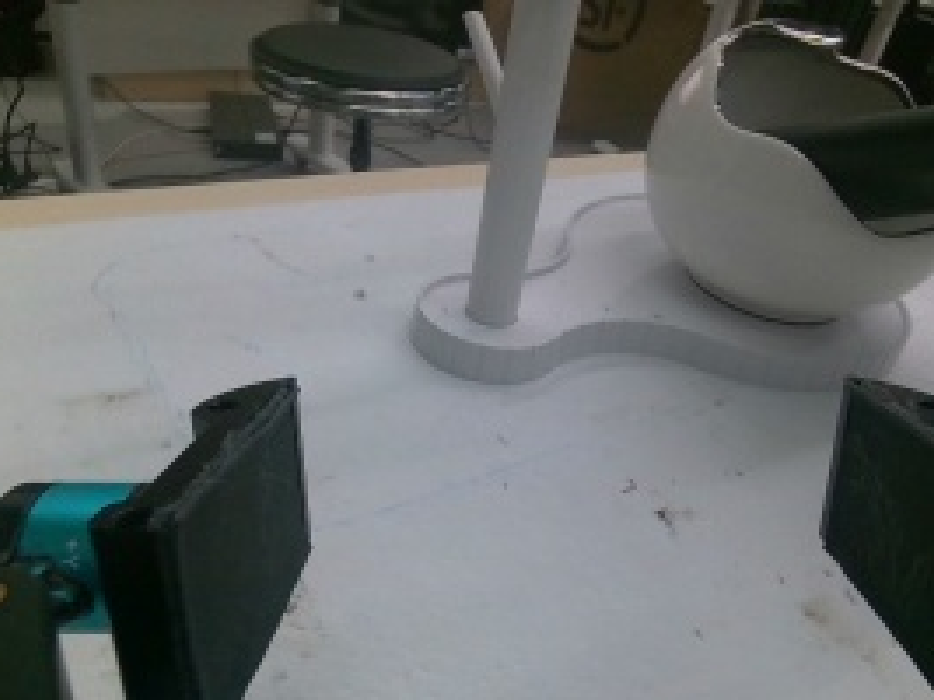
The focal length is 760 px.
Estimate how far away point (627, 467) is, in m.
0.257
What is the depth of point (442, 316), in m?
0.286
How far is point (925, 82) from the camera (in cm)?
372.7
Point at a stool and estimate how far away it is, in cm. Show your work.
Pixel: (355, 71)
Edges: (274, 96), (463, 96)
Size in the image = 463 − 274 = 189 px
True size ≈ 26.5 cm
Depth = focal length × true size / size in the image = 760 × 26.5 / 189 = 106.6 cm
